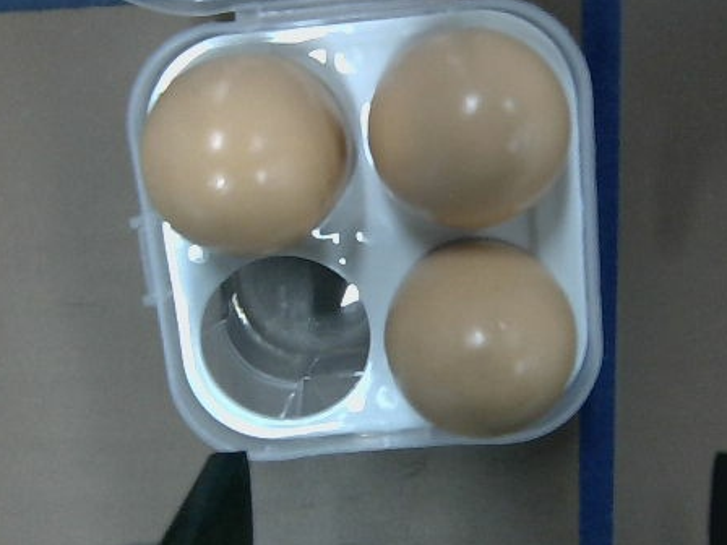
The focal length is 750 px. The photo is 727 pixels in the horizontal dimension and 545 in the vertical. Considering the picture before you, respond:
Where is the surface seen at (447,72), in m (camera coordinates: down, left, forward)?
(-0.037, -0.015, 0.135)

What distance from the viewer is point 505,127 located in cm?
13.3

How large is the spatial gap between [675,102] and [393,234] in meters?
0.084

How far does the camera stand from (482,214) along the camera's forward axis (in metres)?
0.142

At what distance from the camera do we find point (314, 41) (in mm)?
161

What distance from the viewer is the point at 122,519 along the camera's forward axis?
0.761 feet

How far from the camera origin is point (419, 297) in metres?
0.156

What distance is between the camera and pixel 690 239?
198mm

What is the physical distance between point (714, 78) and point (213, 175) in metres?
0.132

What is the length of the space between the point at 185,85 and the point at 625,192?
0.388 ft

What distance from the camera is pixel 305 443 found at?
0.607 ft

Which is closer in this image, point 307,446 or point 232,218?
point 232,218

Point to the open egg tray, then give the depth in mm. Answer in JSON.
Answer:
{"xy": [172, 325], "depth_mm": 179}

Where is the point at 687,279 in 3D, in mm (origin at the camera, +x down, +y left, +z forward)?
(2, -88, 201)

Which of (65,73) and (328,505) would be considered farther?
(328,505)

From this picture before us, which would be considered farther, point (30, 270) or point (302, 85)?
point (30, 270)

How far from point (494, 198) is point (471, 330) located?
0.029m

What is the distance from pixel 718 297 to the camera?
7.93 inches
